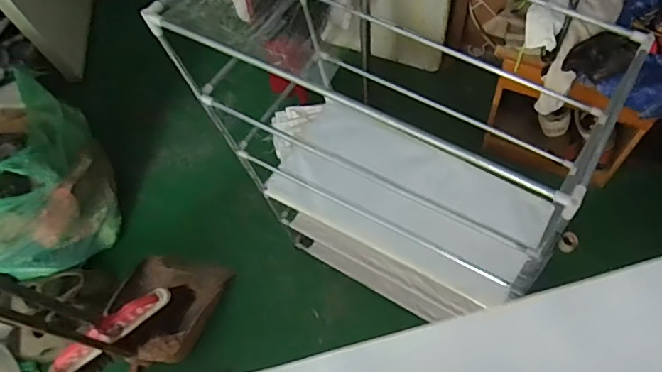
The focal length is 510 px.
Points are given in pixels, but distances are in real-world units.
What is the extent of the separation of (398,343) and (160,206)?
1.270 meters

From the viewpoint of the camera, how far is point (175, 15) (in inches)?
27.74

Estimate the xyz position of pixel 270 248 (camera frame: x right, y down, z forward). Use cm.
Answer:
(-17.7, 20.3, 171.6)

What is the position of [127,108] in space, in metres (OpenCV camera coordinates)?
(-0.766, -0.307, 2.203)

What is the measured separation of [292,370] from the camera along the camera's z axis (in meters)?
0.531

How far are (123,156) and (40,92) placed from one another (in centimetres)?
73.5

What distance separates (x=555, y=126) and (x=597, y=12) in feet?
1.336

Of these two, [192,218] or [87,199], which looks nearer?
[87,199]

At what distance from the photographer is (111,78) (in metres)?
2.171

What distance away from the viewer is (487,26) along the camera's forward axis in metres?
1.125

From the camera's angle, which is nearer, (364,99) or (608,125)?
(608,125)

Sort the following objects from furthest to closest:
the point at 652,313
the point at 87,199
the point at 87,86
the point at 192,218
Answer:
the point at 87,86
the point at 192,218
the point at 87,199
the point at 652,313

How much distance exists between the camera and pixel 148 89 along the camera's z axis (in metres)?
2.335

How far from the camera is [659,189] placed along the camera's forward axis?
4.599 ft

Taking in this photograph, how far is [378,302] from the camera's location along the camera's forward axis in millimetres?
1499

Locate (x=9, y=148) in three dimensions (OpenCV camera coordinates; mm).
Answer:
(-658, -79, 1238)

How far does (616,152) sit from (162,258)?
4.434 feet

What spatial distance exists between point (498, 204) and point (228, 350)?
0.866 m

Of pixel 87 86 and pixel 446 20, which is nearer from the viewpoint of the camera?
pixel 446 20

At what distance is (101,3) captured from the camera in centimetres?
223.8

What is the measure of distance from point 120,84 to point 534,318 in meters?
2.048

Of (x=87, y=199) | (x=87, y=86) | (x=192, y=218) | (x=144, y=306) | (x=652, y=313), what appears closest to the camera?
(x=652, y=313)

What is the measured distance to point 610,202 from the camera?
4.687ft
